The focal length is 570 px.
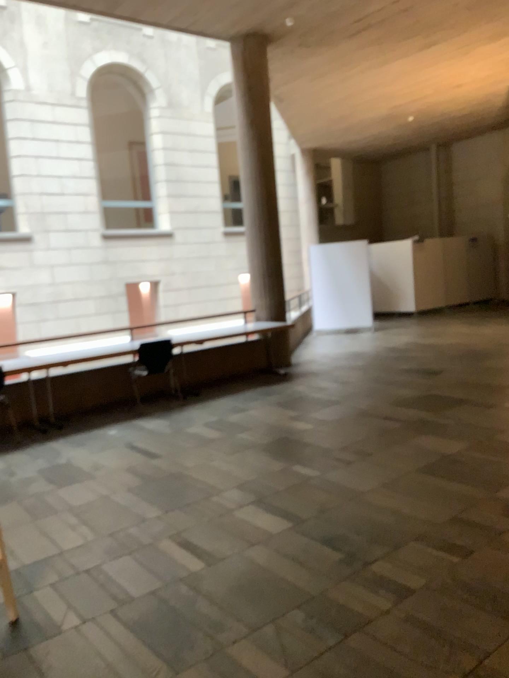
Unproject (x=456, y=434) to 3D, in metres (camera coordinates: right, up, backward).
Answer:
(1.64, -0.80, -4.68)

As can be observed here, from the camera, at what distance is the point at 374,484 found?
12.6ft

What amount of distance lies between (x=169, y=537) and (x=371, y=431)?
2243mm

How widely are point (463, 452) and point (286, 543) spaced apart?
181 cm

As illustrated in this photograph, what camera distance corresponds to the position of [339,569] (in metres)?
2.81

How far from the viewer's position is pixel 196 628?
2434 millimetres

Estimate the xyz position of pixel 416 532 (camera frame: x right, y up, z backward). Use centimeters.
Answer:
(88, -107, -312)

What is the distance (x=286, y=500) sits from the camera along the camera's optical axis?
146 inches

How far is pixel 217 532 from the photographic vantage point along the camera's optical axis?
131 inches

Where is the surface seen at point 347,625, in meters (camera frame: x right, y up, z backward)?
(0.38, -1.19, -2.36)

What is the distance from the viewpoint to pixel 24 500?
13.3ft

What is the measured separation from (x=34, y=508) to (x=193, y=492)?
1087 millimetres

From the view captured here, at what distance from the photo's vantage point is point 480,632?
2252mm

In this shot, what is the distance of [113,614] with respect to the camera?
2594 mm

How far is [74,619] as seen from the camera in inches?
102
